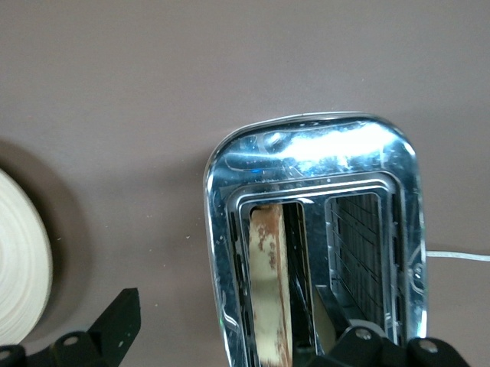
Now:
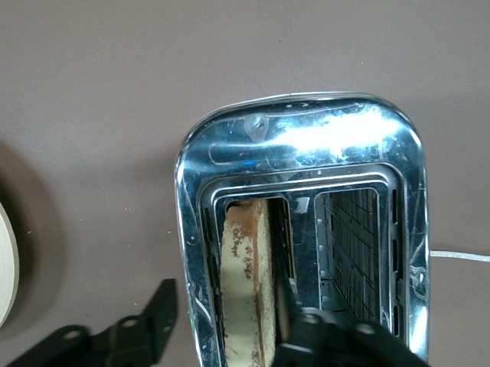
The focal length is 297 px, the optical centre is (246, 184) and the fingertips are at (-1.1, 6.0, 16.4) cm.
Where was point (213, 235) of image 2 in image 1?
[238, 235]
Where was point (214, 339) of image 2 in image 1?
[240, 328]
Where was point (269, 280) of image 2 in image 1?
[287, 274]
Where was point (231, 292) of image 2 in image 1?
[259, 281]
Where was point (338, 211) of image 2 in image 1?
[344, 214]
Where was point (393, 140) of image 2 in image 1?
[390, 152]
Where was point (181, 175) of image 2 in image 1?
[210, 184]
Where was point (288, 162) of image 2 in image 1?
[302, 172]
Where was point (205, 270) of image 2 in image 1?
[232, 265]
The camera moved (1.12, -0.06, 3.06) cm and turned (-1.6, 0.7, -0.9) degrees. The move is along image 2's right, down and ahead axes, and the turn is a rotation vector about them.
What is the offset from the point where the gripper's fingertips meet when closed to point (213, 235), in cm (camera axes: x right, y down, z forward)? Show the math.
Match in image 1: (238, 235)
Lens distortion: small
Without the rotation = (238, 235) rotated by (1.6, -0.7, 0.9) degrees = (234, 226)
Shift in x = 234 - 213 = 21 px
Pixels from centre = 234 - 246 = -12 px
Depth = (focal length * move right - pixels from centre * move ahead) / shift = (297 * 1.12 - (-12) * 3.06) / 21 = (332.64 - (-36.72)) / 21 = 369.36 / 21 = 17.6 cm
Right of the camera = (x - centre x) * depth / focal length = (213 - 246) * 17.6 / 297 = -2.0 cm
Down from the camera = (y - centre y) * depth / focal length = (235 - 184) * 17.6 / 297 = 3.0 cm
From the fingertips = (right, down, depth) - fingertips = (-2.0, 3.0, 17.6) - (-1.1, 6.0, 16.4) = (-0.9, -3.0, 1.2) cm
Between the fingers? no
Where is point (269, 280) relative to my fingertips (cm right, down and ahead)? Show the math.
Match in image 1: (287, 274)
Lens distortion: small
Without the rotation = (287, 274) rotated by (1.6, -0.7, 0.9) degrees = (282, 265)
Shift in y = 265 - 280 = -15 px
Pixels from centre = 265 - 184 = 81 px
Depth = (focal length * move down - pixels from centre * move ahead) / shift = (297 * (-0.06) - 81 * 3.06) / (-15) = (-17.82 - 247.86) / (-15) = -265.68 / (-15) = 17.7 cm
Right of the camera = (x - centre x) * depth / focal length = (269 - 246) * 17.7 / 297 = 1.4 cm
Down from the camera = (y - centre y) * depth / focal length = (280 - 184) * 17.7 / 297 = 5.7 cm
From the fingertips = (right, down, depth) - fingertips = (1.4, 5.7, 17.7) - (-1.1, 6.0, 16.4) = (2.5, -0.3, 1.3) cm
Between the fingers? maybe
